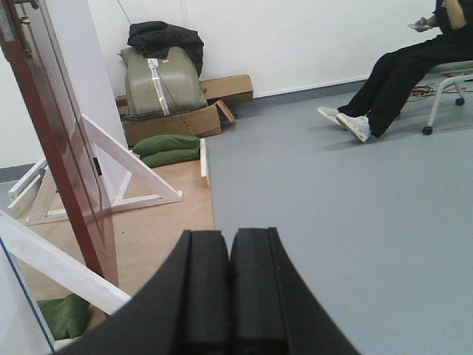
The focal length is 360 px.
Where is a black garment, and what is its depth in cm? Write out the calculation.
Pixel: (163, 33)
Edge pixels: (129, 30), (203, 55)
Size in the image = √((203 − 129)² + (55 − 30)²) = 78 px
True size ≈ 61.6 cm
Distance = focal length × true size / size in the image = 360 × 61.6 / 78 = 284.3 cm
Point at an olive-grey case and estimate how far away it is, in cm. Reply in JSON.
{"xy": [161, 82], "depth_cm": 282.2}
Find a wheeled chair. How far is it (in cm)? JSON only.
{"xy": [447, 82], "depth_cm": 239.0}
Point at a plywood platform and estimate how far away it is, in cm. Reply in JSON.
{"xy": [166, 222], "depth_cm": 186.9}
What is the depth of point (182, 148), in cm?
251.4
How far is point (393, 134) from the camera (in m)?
2.493
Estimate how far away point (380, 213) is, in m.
1.696
